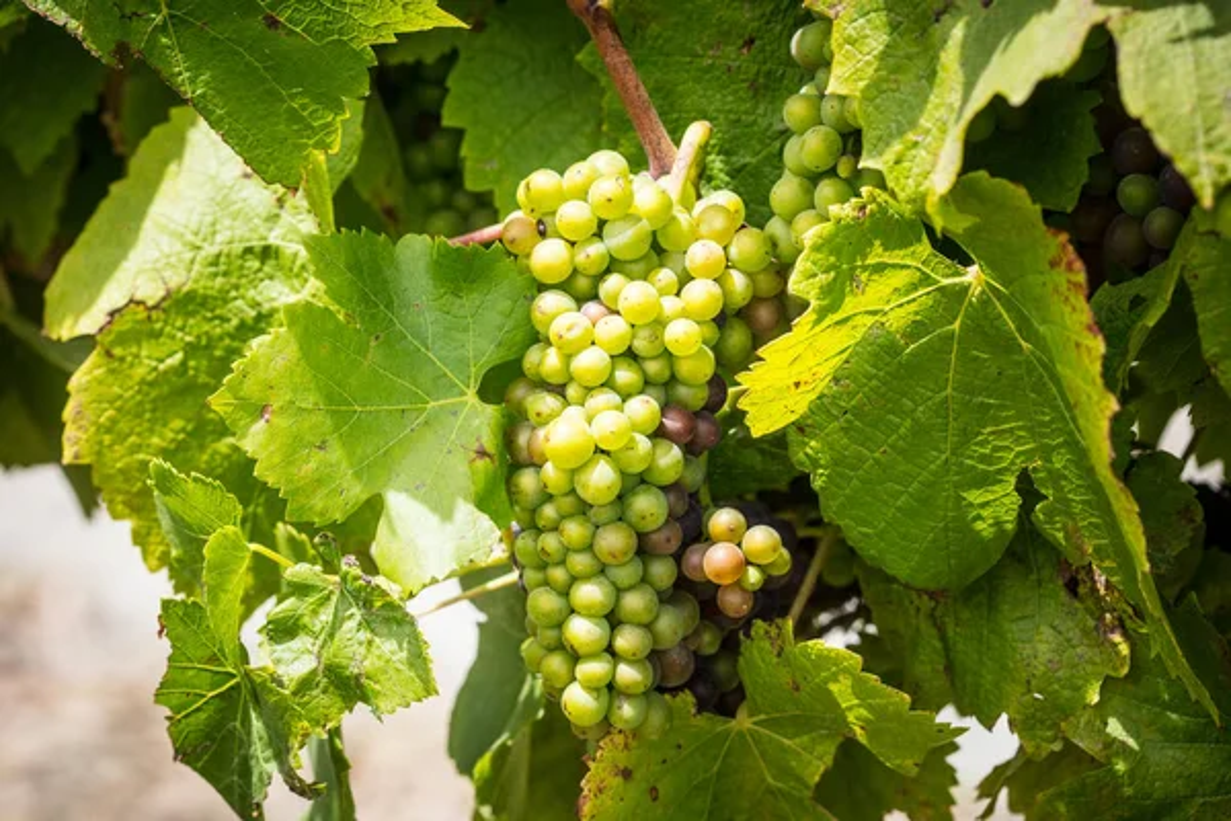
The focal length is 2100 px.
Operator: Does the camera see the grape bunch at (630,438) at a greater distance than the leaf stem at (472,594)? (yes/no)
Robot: No.
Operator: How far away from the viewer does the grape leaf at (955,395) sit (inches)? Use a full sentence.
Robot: In this image, the depth of the grape leaf at (955,395) is roughly 24.3 inches.
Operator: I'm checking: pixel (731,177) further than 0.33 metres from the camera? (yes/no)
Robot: Yes.
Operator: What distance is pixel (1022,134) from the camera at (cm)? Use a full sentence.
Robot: The estimated depth of pixel (1022,134) from the camera is 62.4 centimetres.
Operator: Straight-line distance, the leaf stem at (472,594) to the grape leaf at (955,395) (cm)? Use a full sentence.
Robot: The direct distance between the leaf stem at (472,594) and the grape leaf at (955,395) works out to 18.5 centimetres.
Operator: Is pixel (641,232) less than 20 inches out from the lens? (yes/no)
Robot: No.
